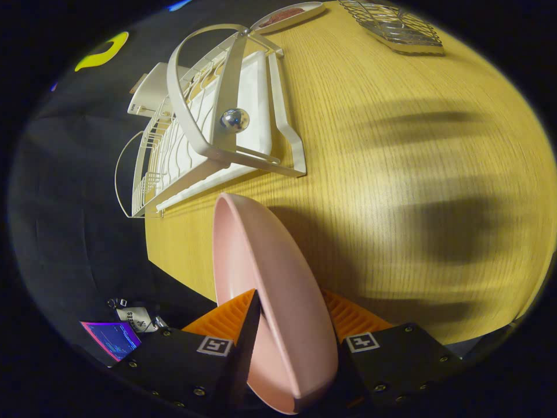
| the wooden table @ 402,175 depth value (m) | 0.108 |
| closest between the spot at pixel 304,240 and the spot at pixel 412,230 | spot at pixel 412,230 |
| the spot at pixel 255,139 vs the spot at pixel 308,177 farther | spot at pixel 255,139 |
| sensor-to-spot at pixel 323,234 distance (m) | 0.150 |
